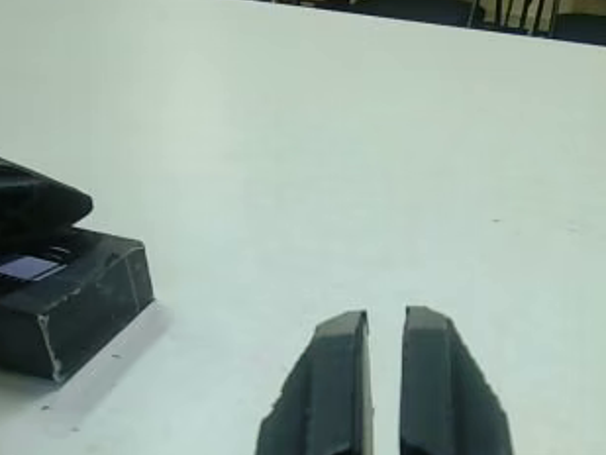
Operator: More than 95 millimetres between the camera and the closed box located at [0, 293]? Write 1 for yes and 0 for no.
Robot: 1
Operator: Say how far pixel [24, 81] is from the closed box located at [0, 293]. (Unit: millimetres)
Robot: 316 millimetres
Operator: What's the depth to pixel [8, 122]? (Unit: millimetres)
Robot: 404 millimetres
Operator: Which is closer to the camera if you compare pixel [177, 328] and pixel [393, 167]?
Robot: pixel [177, 328]
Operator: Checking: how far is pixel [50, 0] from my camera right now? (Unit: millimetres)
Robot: 694 millimetres
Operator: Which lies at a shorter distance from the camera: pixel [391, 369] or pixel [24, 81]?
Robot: pixel [391, 369]
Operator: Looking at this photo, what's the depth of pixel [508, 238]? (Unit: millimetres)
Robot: 277 millimetres
